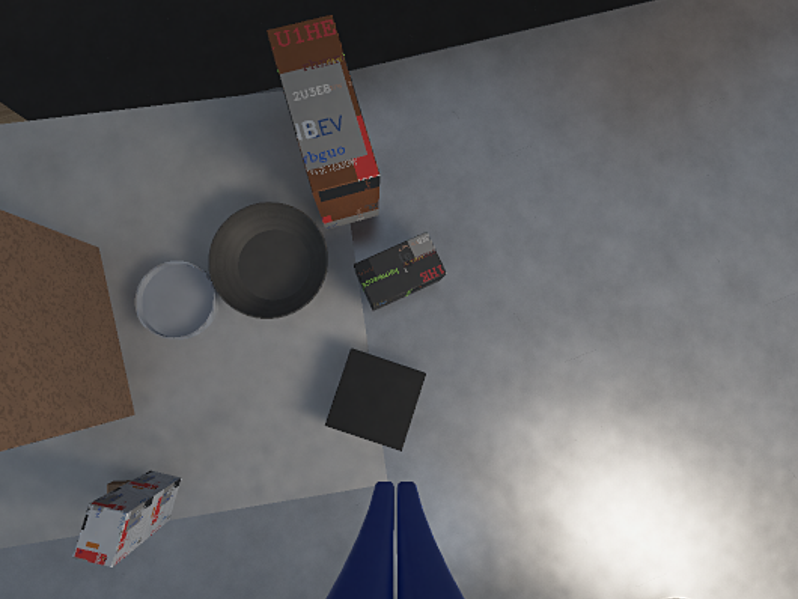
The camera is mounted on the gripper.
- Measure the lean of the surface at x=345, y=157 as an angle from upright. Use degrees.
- 90 deg.
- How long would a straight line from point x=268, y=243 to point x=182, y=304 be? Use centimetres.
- 10.5 centimetres.
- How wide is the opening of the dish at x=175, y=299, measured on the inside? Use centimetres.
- 7.4 centimetres.
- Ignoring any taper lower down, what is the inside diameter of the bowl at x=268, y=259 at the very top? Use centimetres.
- 11.2 centimetres.
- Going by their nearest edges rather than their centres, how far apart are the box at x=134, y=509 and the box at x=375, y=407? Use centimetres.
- 14.9 centimetres.
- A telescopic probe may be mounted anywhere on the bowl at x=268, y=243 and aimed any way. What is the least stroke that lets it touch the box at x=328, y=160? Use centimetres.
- 0.7 centimetres.
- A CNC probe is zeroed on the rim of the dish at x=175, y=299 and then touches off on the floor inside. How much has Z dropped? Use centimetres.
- 1.0 centimetres.
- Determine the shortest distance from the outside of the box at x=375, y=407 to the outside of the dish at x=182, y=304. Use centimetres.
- 14.0 centimetres.
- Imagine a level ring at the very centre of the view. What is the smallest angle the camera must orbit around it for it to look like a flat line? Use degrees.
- 83 deg.
